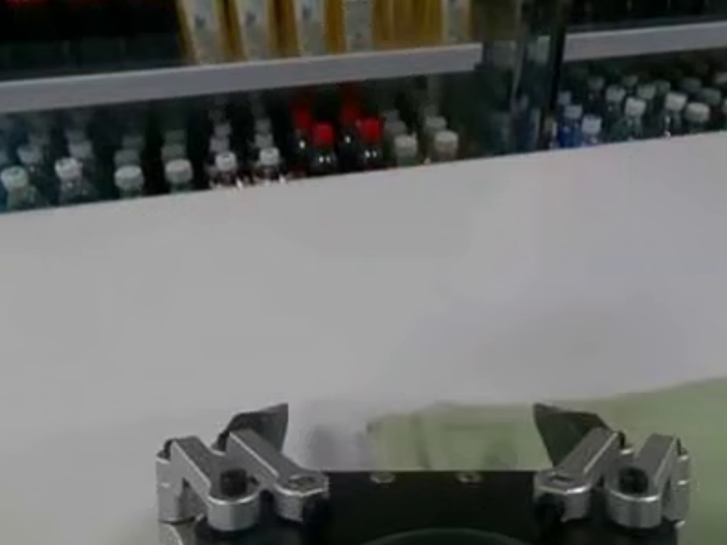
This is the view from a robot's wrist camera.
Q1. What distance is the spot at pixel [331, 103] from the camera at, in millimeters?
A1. Approximately 1008 millimeters

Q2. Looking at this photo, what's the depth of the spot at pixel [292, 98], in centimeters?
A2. Approximately 100.8 centimeters

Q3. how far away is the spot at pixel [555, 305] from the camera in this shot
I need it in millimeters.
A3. Approximately 293 millimeters

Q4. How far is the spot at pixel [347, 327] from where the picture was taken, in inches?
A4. Approximately 11.2 inches

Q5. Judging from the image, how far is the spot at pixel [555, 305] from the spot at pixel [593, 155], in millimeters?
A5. Approximately 176 millimeters

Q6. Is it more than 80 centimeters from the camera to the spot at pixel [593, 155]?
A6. No

